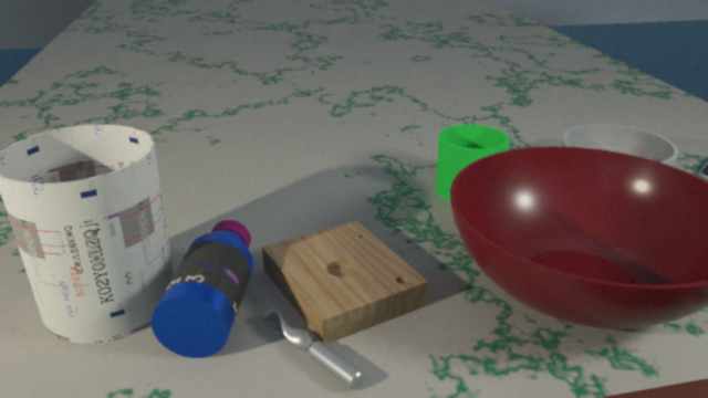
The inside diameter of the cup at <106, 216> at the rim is 8.9 centimetres.
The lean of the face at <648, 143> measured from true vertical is 10 deg.
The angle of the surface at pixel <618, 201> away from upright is 34 deg.
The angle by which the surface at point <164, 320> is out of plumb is 0 deg.
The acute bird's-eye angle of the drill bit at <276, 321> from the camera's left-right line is 46 deg.
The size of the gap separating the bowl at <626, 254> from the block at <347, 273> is 3.3 centimetres.
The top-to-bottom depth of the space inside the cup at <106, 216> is 11.0 centimetres.
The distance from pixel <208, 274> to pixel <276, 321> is 5.4 centimetres.
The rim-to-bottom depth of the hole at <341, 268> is 0.6 centimetres.
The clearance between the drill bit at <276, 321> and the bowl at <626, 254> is 10.1 centimetres.
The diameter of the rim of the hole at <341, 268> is 2.1 centimetres.
